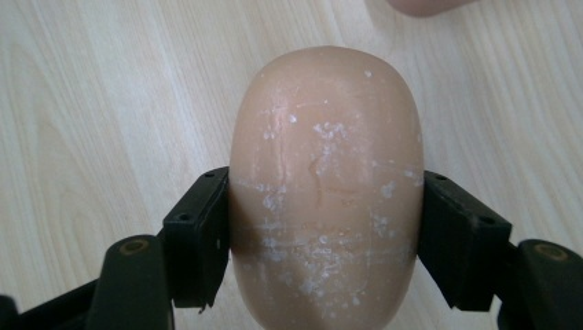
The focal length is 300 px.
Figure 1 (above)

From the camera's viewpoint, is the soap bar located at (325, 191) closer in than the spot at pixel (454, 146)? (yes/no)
yes
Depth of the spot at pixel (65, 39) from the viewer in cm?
15.5 cm
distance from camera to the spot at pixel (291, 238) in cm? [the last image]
7.2 cm
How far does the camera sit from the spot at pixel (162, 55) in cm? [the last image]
15.3 cm
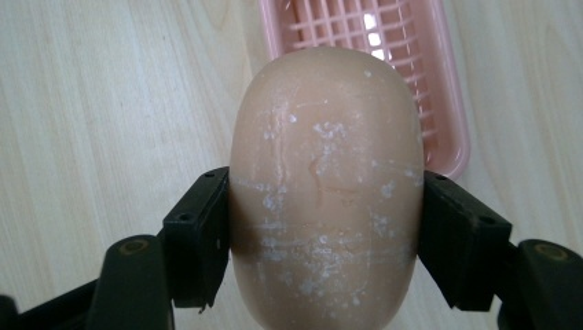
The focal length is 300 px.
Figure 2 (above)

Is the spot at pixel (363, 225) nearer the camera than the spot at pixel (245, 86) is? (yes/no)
yes
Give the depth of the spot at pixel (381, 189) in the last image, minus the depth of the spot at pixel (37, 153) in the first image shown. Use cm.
-8.3 cm
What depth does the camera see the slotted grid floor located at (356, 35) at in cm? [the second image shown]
15.4 cm
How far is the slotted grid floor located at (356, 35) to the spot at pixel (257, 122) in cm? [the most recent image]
10.6 cm
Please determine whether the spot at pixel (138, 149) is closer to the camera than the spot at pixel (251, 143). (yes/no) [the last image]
no
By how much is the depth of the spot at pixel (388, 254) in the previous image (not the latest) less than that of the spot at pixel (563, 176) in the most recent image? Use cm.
9.7 cm
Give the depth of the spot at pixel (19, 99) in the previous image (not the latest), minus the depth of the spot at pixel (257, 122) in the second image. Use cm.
8.0 cm
